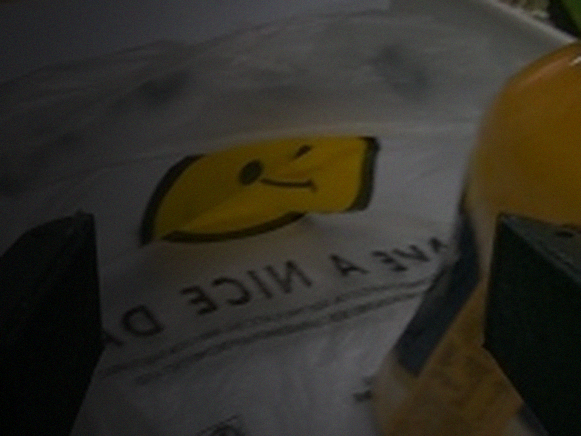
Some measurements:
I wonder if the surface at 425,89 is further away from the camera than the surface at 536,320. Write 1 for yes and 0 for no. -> 1
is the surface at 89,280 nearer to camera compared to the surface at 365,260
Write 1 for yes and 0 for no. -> 1
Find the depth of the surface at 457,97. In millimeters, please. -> 222
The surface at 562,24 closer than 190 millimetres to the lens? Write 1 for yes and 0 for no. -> 0
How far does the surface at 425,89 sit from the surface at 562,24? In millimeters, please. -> 201
